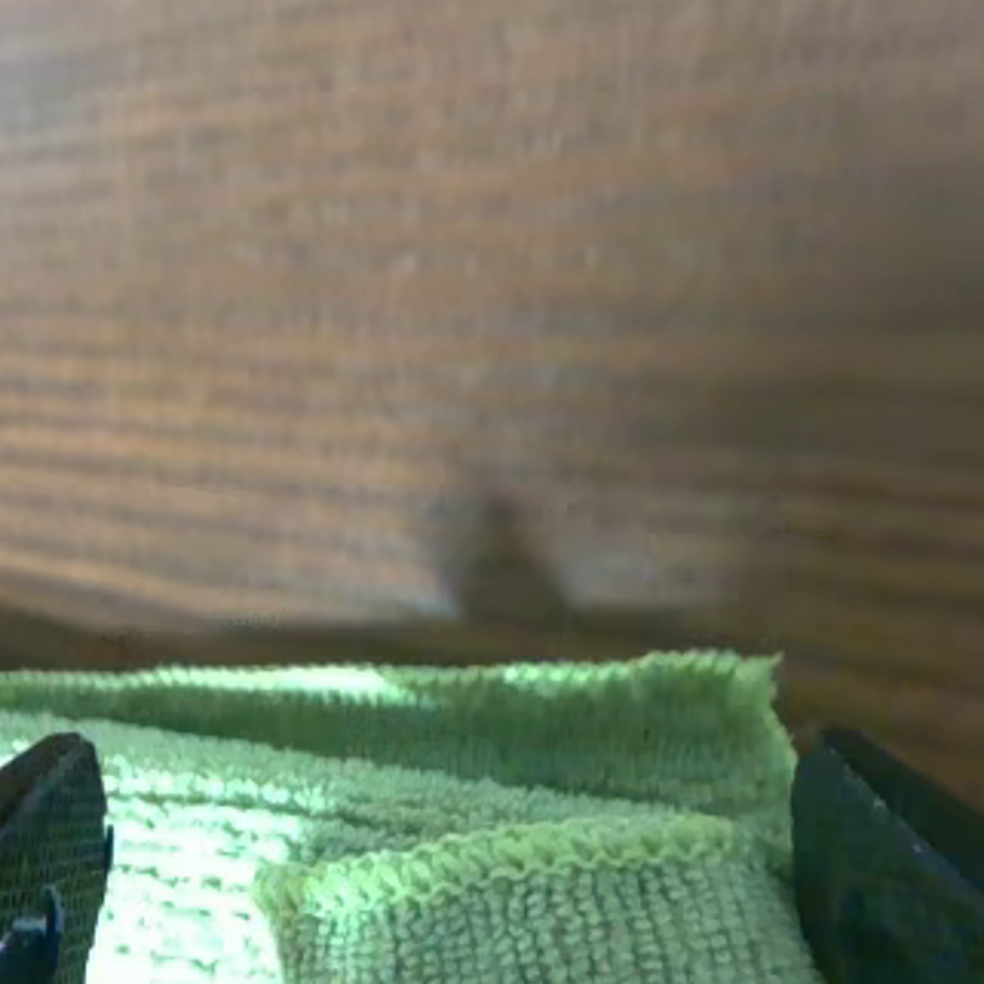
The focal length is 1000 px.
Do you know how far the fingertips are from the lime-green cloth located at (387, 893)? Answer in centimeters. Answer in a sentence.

From the end effector fingertips to the lime-green cloth located at (387, 893) it is 1.4 cm.

